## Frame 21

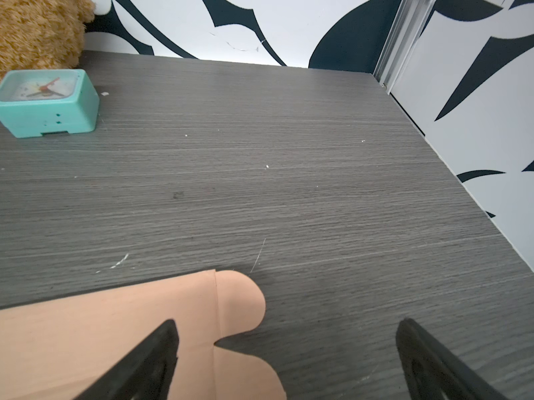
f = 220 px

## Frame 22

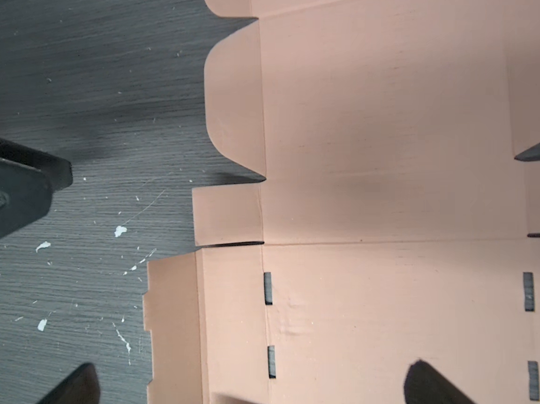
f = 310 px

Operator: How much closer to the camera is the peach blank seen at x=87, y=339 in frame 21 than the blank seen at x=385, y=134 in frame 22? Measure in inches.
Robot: 2.5 inches
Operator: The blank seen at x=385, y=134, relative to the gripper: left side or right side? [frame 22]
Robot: Right
